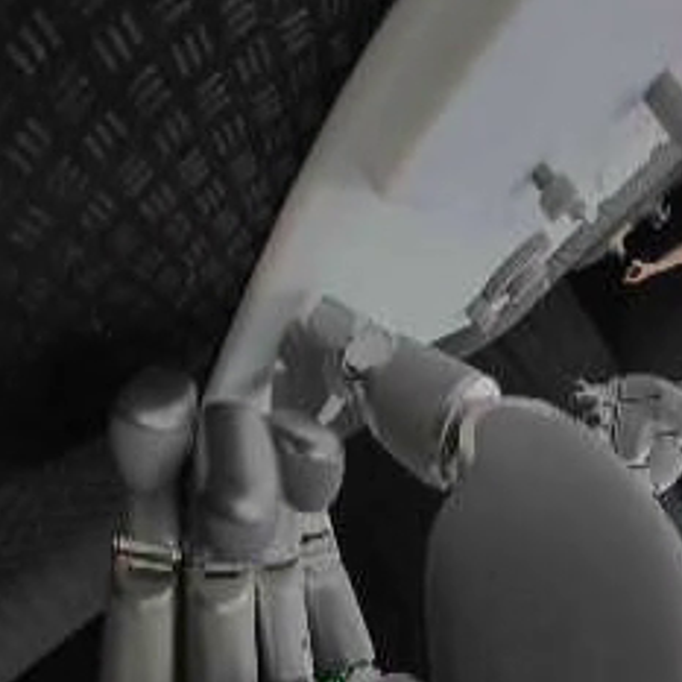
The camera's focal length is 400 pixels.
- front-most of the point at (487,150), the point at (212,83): the point at (212,83)
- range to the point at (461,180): 95 millimeters
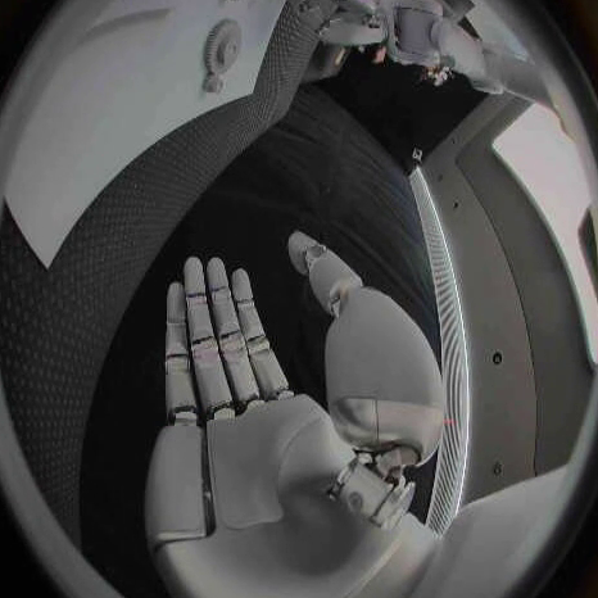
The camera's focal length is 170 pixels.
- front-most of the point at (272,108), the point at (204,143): the point at (204,143)
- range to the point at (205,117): 181 millimeters
